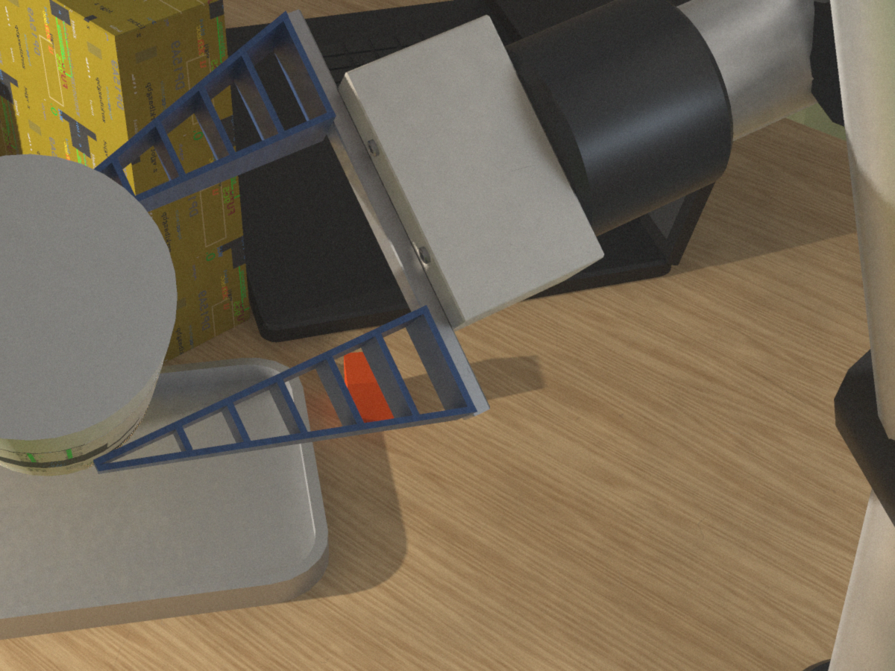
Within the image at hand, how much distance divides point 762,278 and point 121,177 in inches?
21.61

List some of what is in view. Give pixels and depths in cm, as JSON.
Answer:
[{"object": "bottle", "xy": [76, 314], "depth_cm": 32.7}]

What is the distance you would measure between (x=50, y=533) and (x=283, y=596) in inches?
4.71

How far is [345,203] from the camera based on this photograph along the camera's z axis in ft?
3.123

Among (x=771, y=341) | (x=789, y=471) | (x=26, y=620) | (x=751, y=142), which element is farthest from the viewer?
(x=751, y=142)

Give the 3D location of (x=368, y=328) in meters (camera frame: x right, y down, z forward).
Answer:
(-0.044, -0.004, 0.874)

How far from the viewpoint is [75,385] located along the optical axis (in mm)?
325

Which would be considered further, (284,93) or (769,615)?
(284,93)

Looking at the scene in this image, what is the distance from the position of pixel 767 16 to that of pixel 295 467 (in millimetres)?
384

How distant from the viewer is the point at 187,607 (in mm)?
703

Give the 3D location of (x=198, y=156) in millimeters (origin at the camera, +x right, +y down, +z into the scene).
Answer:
(-126, -90, 796)

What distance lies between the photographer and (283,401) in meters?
0.445

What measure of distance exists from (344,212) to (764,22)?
49.5 cm

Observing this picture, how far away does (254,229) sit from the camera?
0.929 meters

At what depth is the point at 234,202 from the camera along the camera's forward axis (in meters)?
0.829

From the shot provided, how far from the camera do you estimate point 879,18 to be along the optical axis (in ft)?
1.321

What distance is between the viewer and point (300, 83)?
465 mm

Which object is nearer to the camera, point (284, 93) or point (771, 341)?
point (771, 341)
